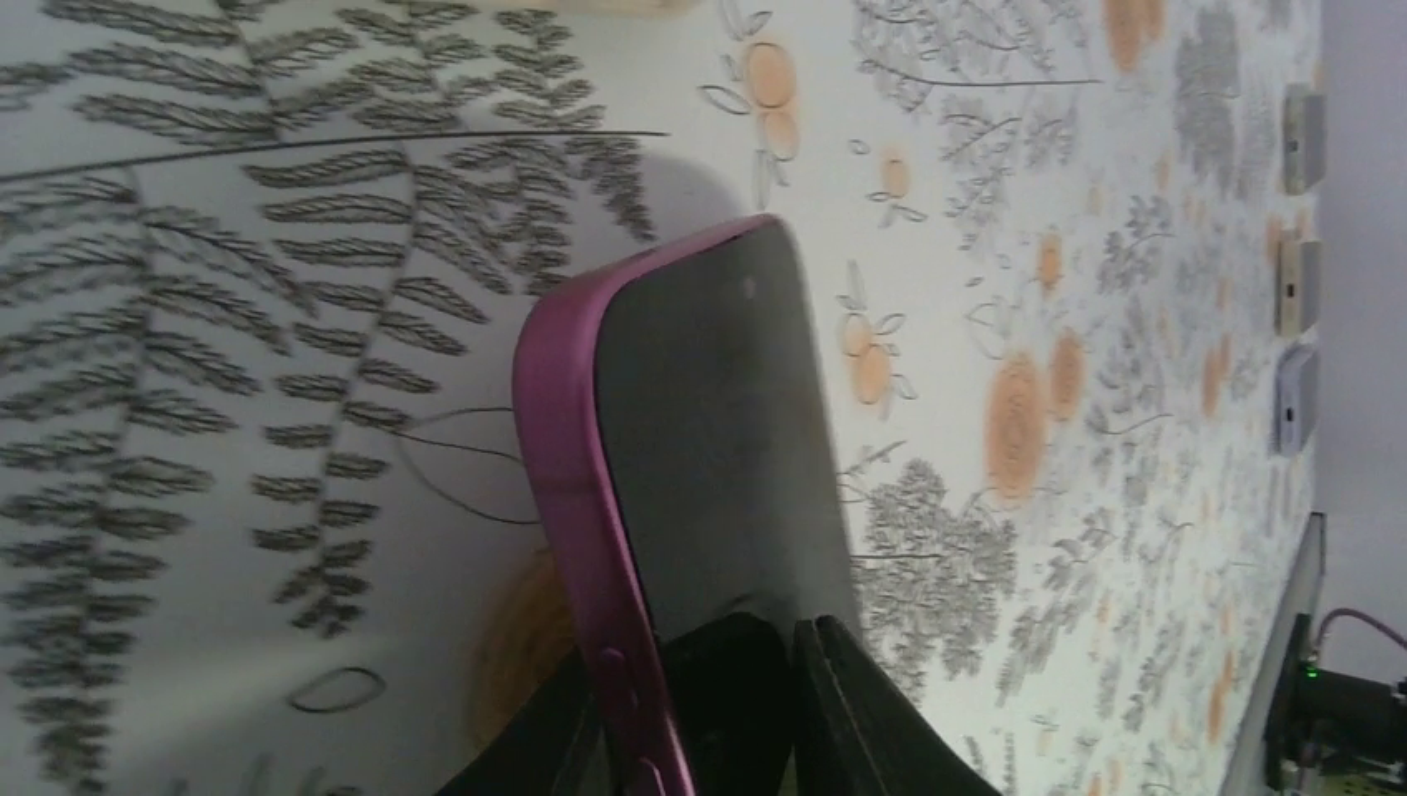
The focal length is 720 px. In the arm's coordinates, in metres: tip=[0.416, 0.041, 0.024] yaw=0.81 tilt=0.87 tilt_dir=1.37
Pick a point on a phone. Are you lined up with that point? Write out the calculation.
Phone: pixel (666, 380)
Where the gripper would land if lowered straight down: (720, 655)
Error right in the picture: about -0.015 m
Error up in the picture: about 0.036 m
Picture right, in the arm's axes = (cos(yaw), sin(yaw)) = (cos(0.81), sin(0.81)) = (0.689, 0.724)
Picture up, in the arm's axes = (-sin(yaw), cos(yaw)) = (-0.724, 0.689)
Move = error right * picture right + error up * picture up = -0.015 * (0.689, 0.724) + 0.036 * (-0.724, 0.689) = (-0.036, 0.014) m
New position = tip + move = (0.416, 0.041) + (-0.036, 0.014) = (0.380, 0.055) m
Distance to move = sqrt((-0.036)^2 + 0.014^2) = 0.039 m
Lined up (within 0.02 m)? 0.039 >= 0.02, so no
